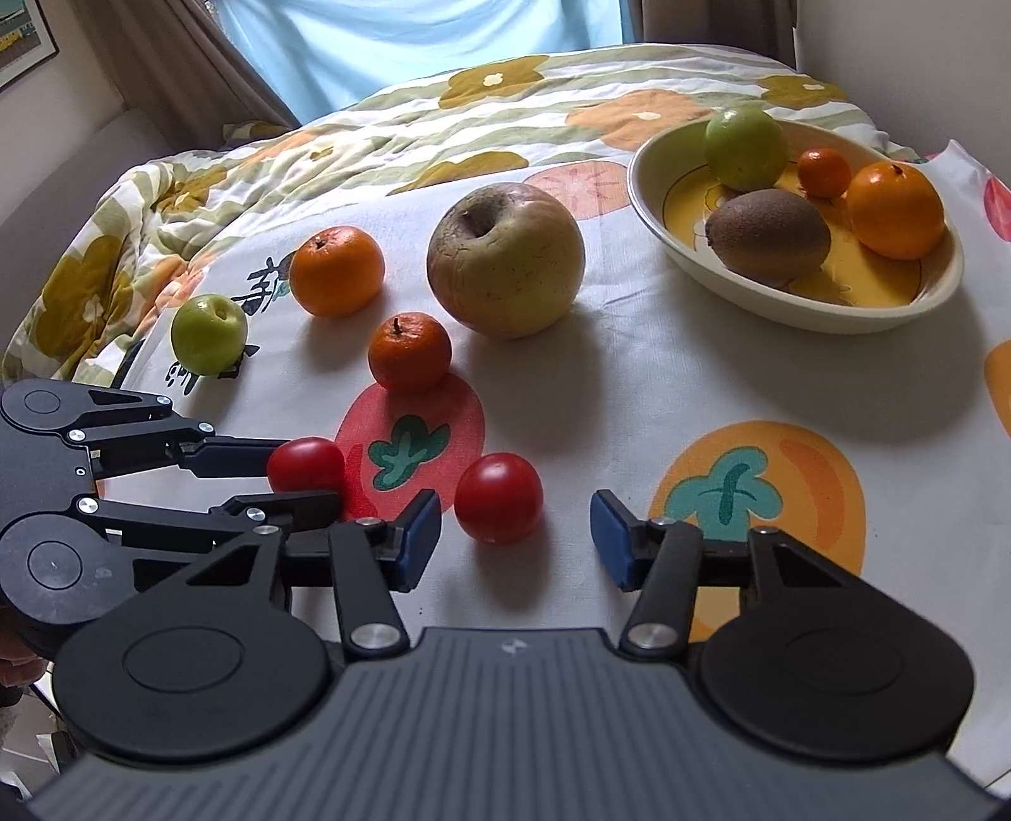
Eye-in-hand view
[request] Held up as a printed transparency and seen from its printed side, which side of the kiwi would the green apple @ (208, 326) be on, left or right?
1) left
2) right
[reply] 1)
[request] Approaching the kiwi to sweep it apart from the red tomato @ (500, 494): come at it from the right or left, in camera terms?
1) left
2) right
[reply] 1)
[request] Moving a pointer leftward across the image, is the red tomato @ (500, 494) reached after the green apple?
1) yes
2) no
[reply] 2)
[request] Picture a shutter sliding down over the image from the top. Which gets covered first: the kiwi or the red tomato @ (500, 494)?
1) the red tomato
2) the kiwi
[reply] 2)
